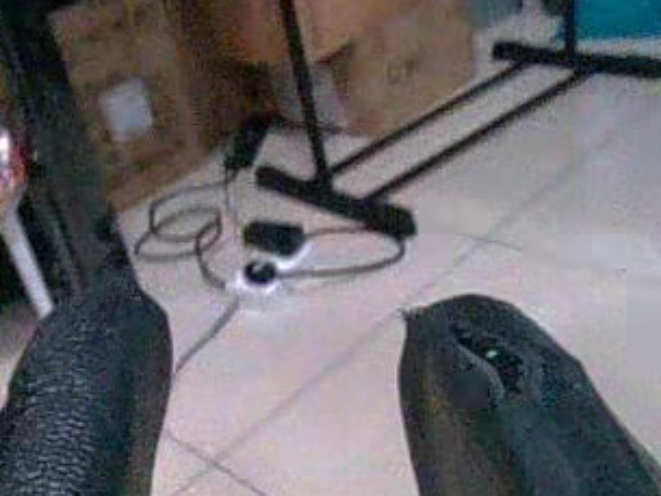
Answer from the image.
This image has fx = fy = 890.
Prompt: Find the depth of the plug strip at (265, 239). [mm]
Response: 1302 millimeters

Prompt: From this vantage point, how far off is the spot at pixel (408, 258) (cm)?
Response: 130.4 centimeters

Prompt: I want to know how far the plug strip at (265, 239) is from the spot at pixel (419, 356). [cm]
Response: 120.9 centimeters

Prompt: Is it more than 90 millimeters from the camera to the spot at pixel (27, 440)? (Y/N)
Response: N

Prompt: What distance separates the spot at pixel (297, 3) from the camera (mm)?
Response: 1429 millimeters

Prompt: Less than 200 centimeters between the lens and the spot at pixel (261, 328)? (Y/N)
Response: Y

